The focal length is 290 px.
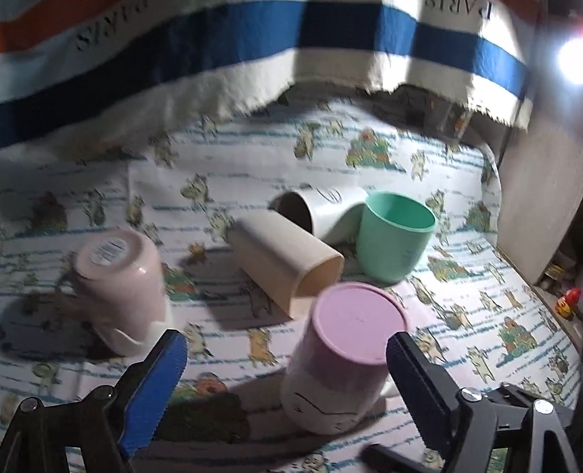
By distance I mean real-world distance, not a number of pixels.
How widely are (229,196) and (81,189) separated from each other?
0.728 feet

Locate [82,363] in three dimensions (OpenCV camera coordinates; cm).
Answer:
(-19.5, 11.6, 19.8)

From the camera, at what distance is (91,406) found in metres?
0.058

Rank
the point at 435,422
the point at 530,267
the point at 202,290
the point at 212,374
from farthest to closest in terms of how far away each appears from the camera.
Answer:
the point at 530,267 → the point at 202,290 → the point at 212,374 → the point at 435,422

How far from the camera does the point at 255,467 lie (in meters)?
0.160

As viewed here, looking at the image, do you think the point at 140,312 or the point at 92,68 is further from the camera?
the point at 92,68

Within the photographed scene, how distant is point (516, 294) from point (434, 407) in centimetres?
43.9

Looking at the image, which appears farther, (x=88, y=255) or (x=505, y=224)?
(x=505, y=224)

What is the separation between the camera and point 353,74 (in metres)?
0.295

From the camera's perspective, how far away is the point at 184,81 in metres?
0.224

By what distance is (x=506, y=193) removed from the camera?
0.448m

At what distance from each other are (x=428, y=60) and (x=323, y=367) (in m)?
0.453

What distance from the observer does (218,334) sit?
0.258 metres

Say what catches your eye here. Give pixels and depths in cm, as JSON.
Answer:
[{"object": "beige square cup", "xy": [286, 266], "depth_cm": 25.9}, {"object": "pale pink cup", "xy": [121, 290], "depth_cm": 18.1}, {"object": "green cup", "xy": [394, 238], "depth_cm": 30.1}, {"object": "striped cloth", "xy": [239, 27], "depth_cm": 20.5}, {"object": "white cup", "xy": [323, 214], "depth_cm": 33.4}, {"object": "pink-and-white mug", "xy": [344, 355], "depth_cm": 14.0}]

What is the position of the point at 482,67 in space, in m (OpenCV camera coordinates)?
(0.270, -0.244, 0.291)

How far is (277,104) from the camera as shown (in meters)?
0.410

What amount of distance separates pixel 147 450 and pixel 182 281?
0.190 metres

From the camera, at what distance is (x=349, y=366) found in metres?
0.140
